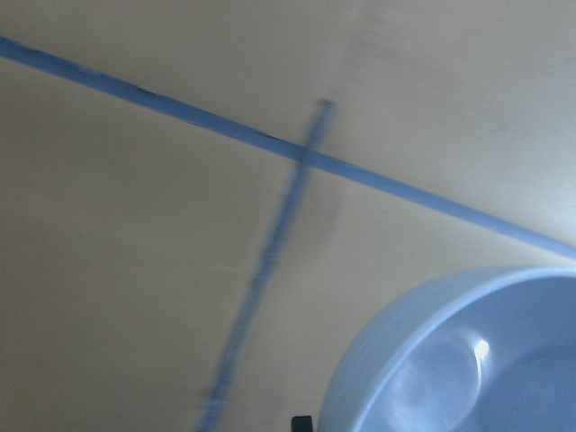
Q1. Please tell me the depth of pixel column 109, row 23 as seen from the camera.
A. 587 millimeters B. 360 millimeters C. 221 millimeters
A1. C

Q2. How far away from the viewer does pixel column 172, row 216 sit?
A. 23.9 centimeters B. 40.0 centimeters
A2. A

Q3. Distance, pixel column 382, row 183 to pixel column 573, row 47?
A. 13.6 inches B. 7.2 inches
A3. B

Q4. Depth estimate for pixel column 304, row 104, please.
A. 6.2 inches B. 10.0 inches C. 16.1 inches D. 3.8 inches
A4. B

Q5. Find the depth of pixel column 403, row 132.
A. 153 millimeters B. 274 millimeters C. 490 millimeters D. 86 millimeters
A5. B

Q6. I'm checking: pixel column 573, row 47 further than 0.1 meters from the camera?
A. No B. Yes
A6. B

